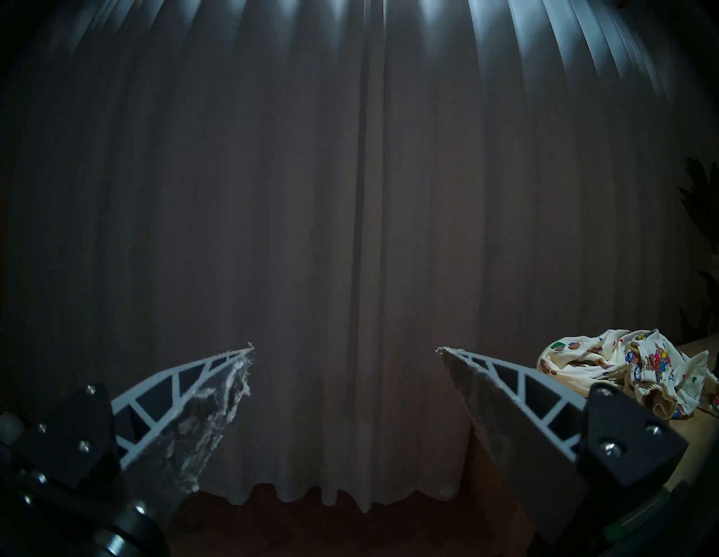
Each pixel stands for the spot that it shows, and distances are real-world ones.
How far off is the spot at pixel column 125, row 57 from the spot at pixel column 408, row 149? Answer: 1245 mm
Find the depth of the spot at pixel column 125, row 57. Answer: 835 mm
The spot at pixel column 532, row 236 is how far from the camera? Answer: 995 mm
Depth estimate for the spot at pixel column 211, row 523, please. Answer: 773 mm
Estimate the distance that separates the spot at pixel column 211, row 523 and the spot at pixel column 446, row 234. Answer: 1331 mm
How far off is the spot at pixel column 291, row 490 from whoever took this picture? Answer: 951 mm
